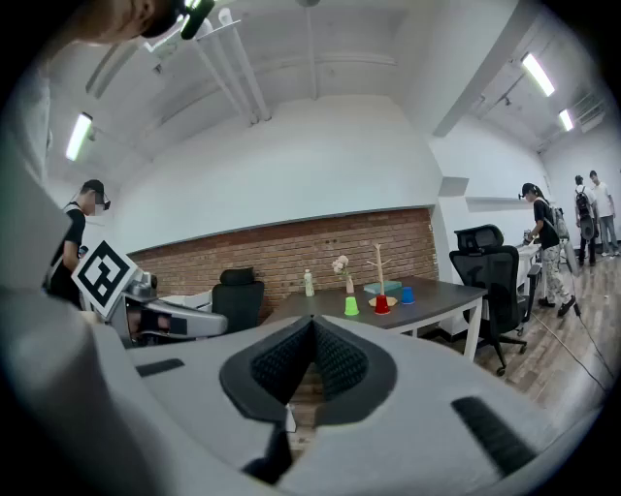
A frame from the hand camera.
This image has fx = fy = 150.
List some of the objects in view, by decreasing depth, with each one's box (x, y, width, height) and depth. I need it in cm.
- white bottle: [304, 269, 10, 27]; 117.3 cm
- black office chair: [212, 267, 52, 67]; 116.3 cm
- green cup: [344, 296, 15, 20]; 68.6 cm
- blue cup: [402, 287, 13, 17]; 66.7 cm
- red cup: [375, 294, 15, 21]; 62.2 cm

